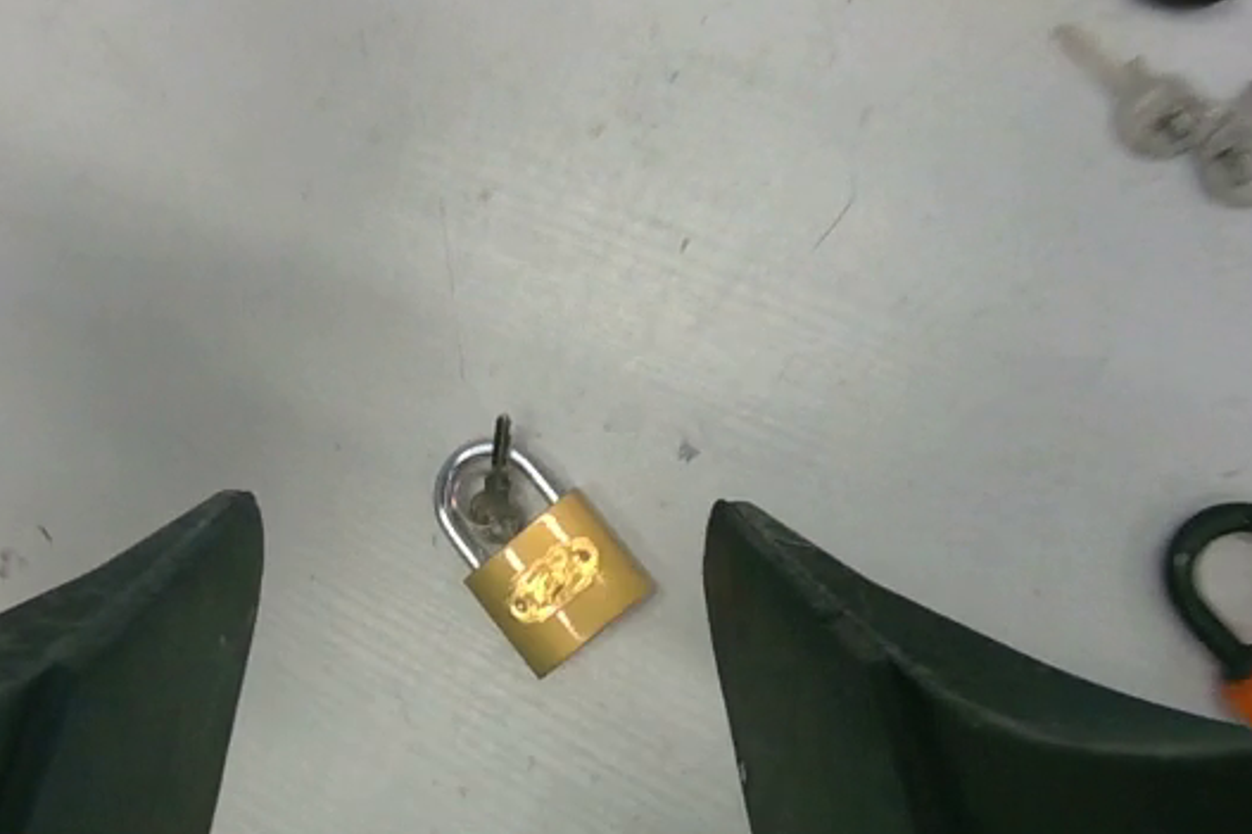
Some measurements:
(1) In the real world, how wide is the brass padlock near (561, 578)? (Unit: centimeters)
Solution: 3.6 cm
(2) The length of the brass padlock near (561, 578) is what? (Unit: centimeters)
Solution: 6.0 cm
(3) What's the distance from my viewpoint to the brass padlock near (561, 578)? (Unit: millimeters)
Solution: 249 mm
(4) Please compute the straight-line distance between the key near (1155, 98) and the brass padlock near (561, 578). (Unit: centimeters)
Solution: 17.7 cm
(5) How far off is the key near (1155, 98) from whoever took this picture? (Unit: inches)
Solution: 9.3 in
